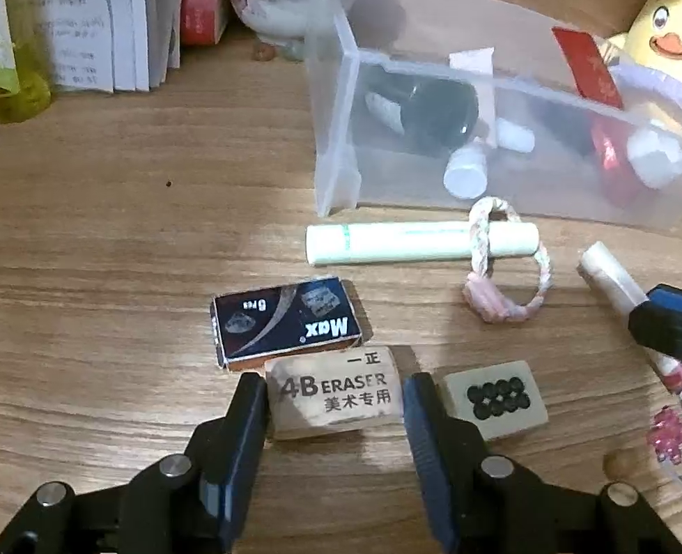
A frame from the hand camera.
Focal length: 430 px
> which of the point at <61, 421> and the point at <163, 72> does the camera see from farther away
The point at <163, 72>
> What's the z-distance of the point at <215, 79> from the camera? Roughly is fine.
About 26 centimeters
> How much larger is the depth of the point at <594, 86> than that of the point at <310, 373>? Roughly is fine.
About 10 centimeters
> Say the depth of the point at <141, 476>. Roughly is fine.
About 7 centimeters
> Give me the depth of the point at <429, 491>. Roughly is fine.
About 8 centimeters
> I'm wondering how far the point at <215, 79> is from the point at <163, 72>. Roughly is fine.
About 4 centimeters
